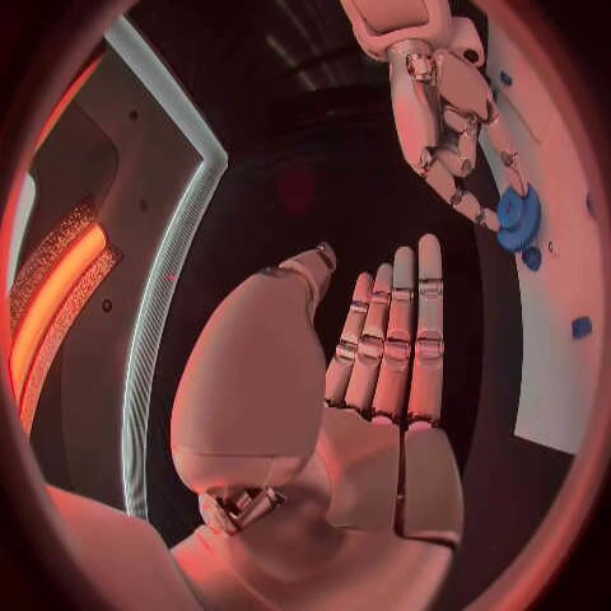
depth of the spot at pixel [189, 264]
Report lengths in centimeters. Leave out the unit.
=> 108.7
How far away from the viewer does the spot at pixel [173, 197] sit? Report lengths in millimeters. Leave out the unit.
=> 981
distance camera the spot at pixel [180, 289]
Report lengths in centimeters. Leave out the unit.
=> 104.8
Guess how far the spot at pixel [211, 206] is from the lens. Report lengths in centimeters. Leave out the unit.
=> 119.2
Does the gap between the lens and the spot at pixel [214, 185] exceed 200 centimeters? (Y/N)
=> N
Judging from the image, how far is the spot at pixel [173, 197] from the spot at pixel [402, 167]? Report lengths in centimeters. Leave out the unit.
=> 154.9
